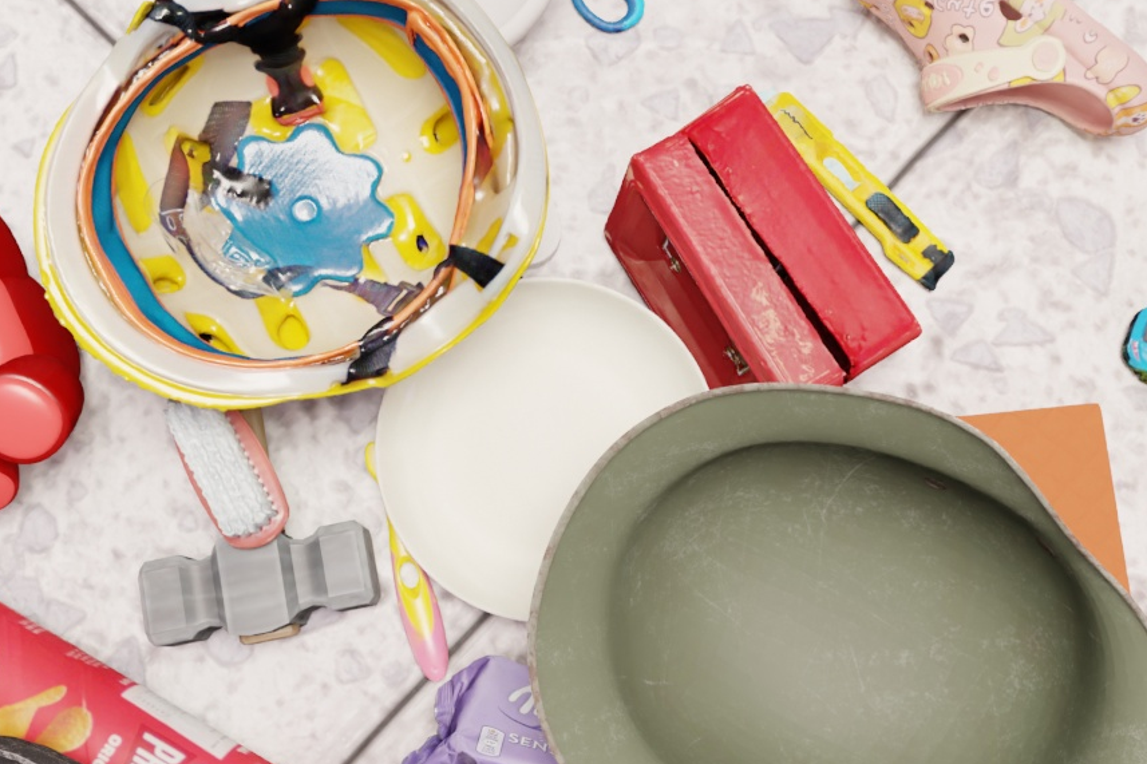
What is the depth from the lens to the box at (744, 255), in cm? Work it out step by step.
Edge pixels: (668, 136), (843, 384)
True size across the line of sight ≈ 15.9 cm
Apparent size = sqrt((843 - 668)^2 + (384 - 136)^2) = 304 px
Focal length ≈ 1230 px
Distance = focal length * true size / apparent size = 1230 * 15.9 / 304 = 64.3 cm
